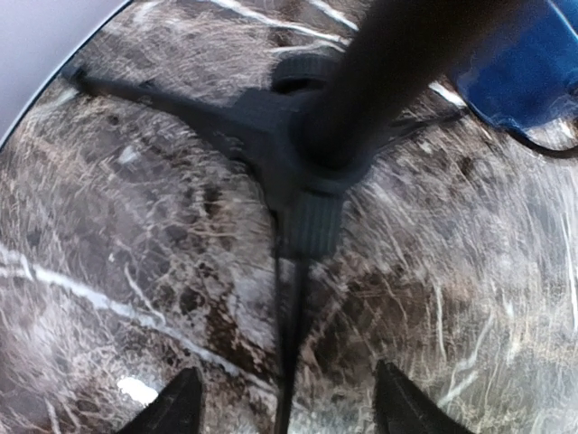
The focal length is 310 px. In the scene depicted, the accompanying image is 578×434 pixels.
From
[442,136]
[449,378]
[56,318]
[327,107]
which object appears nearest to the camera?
[327,107]

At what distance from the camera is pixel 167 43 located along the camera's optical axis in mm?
129

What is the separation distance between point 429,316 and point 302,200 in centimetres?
10.2

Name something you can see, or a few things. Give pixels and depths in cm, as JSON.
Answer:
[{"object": "tripod stand", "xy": [307, 154], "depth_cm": 6.4}]

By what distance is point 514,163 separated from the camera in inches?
6.17

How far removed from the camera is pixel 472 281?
13.5 centimetres

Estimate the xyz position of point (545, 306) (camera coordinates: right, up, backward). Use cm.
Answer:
(17.0, -5.7, -14.4)

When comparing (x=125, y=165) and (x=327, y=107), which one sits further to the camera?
(x=125, y=165)

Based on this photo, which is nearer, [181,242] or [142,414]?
[142,414]

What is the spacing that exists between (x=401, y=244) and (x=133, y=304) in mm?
115

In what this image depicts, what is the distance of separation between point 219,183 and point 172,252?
3.3cm

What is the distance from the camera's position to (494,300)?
136 millimetres

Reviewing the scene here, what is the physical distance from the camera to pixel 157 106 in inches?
4.77

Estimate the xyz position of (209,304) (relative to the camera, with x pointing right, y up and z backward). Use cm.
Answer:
(-2.7, -3.3, -11.3)

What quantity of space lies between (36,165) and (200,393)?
4.67 inches

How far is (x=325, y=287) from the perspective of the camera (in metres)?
0.122

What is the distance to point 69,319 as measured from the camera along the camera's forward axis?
10.1cm

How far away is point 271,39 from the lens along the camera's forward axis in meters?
0.140
